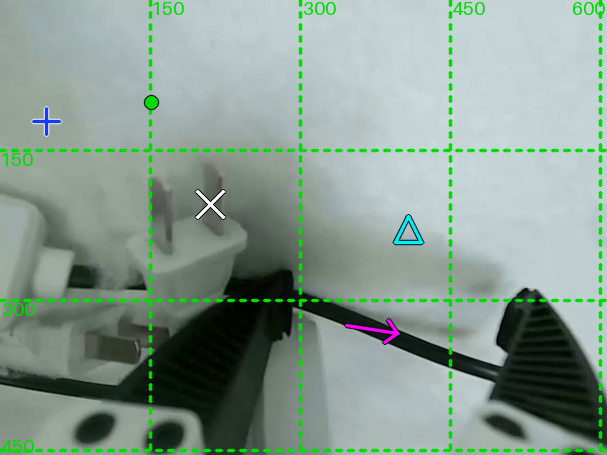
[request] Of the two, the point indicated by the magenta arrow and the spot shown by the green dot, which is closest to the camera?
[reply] The spot shown by the green dot.
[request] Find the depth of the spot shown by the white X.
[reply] 9 cm.
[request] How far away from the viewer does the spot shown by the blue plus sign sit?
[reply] 9 cm.
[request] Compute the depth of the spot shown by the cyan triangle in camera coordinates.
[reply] 11 cm.
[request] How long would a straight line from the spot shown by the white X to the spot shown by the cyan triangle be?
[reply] 5 cm.
